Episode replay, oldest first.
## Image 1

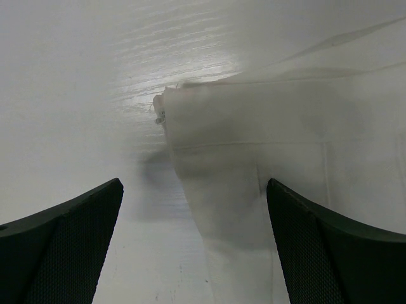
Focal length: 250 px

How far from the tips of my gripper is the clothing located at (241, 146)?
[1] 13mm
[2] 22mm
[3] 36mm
[3]
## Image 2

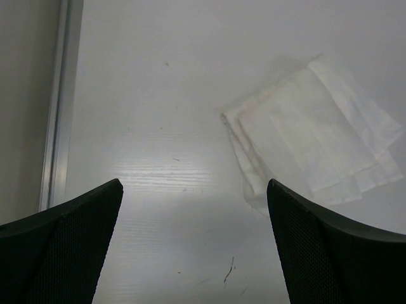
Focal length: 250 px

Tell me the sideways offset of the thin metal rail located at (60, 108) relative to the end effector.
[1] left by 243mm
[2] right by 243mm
[1]
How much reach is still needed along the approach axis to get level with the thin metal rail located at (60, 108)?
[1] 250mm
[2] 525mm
[1]
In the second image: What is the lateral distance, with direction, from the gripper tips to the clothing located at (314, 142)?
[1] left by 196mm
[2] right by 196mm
[2]
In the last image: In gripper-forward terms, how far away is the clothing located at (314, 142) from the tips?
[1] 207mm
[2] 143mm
[1]
